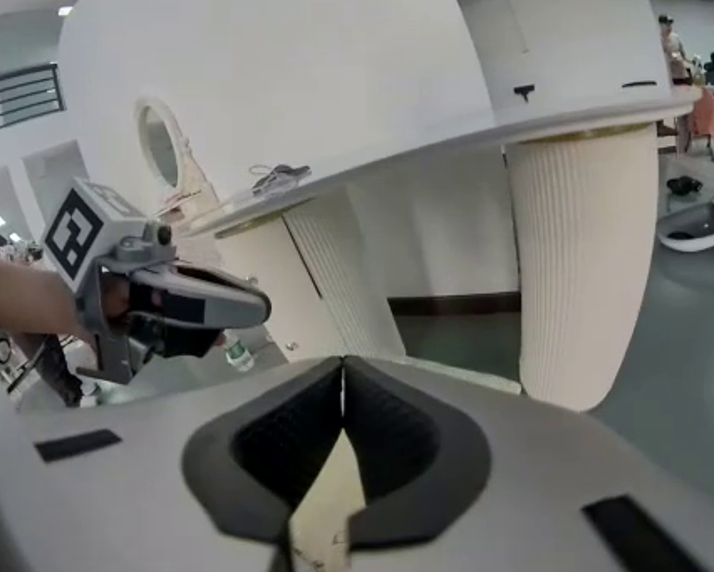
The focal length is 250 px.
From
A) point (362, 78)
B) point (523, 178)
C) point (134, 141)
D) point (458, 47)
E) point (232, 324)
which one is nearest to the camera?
point (232, 324)

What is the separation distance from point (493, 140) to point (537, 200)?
174 mm

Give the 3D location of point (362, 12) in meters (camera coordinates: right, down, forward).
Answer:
(0.035, -0.846, 0.512)

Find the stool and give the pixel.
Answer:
[329, 507]

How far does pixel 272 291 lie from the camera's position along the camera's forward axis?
1.928 ft

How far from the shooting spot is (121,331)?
0.167m

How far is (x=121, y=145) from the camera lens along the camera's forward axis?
1.366 meters

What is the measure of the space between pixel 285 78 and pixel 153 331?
0.999 m

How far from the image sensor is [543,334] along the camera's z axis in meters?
0.516

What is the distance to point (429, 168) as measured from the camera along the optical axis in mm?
766

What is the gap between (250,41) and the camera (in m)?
0.669

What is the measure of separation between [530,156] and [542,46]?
11.298ft

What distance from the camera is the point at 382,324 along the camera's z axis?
783mm

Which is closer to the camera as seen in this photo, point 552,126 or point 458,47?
point 552,126

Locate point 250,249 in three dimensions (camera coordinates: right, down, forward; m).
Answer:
(-0.239, -0.078, 0.535)

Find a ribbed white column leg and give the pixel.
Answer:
(582, 255)

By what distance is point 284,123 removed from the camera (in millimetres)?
864

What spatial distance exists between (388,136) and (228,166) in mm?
860

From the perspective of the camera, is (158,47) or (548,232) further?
(158,47)
